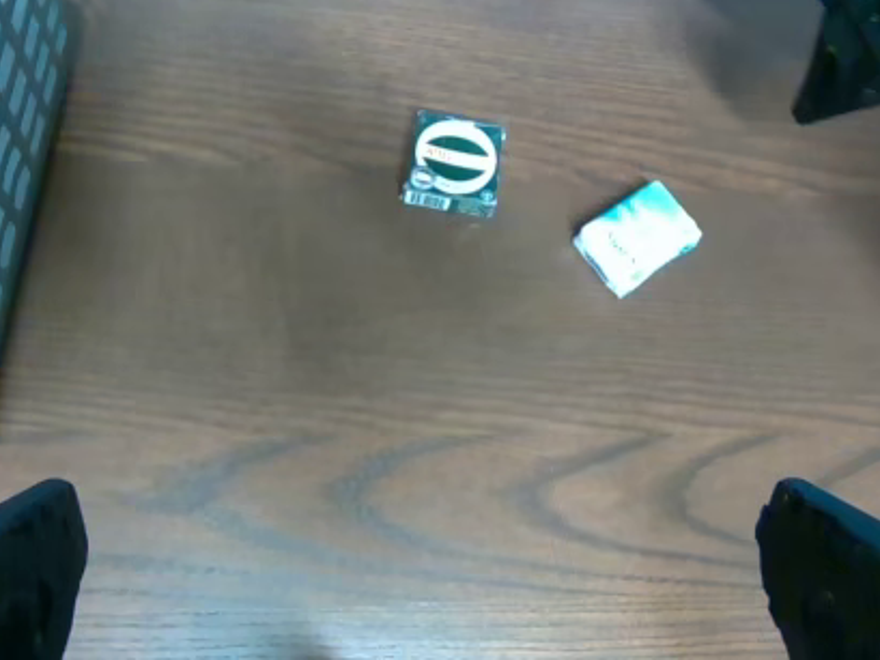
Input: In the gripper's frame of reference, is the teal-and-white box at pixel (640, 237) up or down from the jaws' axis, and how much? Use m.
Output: Down: 0.114 m
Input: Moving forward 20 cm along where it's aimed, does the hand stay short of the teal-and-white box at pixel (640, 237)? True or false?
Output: True
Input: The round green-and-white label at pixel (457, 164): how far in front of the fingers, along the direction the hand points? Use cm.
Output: ~39.1 cm
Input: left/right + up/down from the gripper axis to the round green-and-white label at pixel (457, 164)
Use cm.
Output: Right: 2.7 cm, then down: 7.0 cm
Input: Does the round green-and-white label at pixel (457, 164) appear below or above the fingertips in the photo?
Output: Above
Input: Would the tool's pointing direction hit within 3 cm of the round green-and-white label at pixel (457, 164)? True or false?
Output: False
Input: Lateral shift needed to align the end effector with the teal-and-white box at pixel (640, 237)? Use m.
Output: Right: 0.151 m
